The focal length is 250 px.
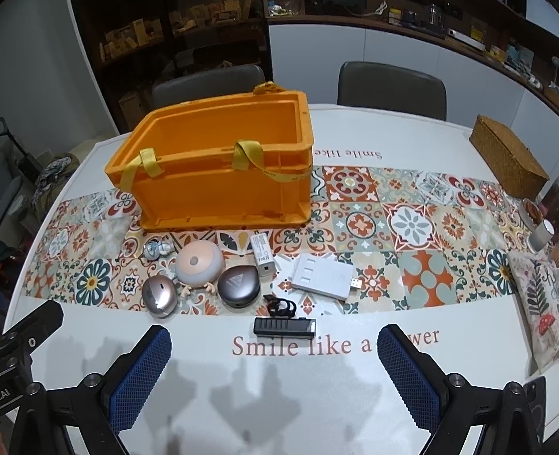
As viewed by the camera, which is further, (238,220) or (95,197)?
(95,197)

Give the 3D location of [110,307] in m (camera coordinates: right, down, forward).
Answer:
(-0.267, 0.118, 0.313)

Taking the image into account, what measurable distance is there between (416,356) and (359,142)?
21.10 inches

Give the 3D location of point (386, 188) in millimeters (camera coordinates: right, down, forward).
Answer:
(199, -76, 433)

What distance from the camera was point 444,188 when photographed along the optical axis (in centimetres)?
43.4

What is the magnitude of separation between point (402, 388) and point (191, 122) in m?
0.48

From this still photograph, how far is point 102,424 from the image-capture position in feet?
0.13

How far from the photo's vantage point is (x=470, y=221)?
0.38m

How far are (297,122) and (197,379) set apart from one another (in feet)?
1.21

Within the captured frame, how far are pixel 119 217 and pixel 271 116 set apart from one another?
1.164ft

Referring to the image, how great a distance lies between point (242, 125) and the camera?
1.403 ft

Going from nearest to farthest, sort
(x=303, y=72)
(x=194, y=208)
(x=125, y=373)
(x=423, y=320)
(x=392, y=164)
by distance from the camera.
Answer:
(x=125, y=373), (x=423, y=320), (x=194, y=208), (x=392, y=164), (x=303, y=72)

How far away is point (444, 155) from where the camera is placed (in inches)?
20.13

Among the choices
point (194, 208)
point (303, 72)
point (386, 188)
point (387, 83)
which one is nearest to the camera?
point (194, 208)

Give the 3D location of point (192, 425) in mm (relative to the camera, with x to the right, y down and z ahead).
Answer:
(-104, 232, 214)

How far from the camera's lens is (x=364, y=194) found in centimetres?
42.5

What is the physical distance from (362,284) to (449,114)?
1.29m

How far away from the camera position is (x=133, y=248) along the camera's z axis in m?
0.38

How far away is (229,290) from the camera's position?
297 millimetres

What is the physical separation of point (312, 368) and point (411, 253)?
224 millimetres

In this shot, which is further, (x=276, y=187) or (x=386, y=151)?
(x=386, y=151)

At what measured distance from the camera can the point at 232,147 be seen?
27.7 cm
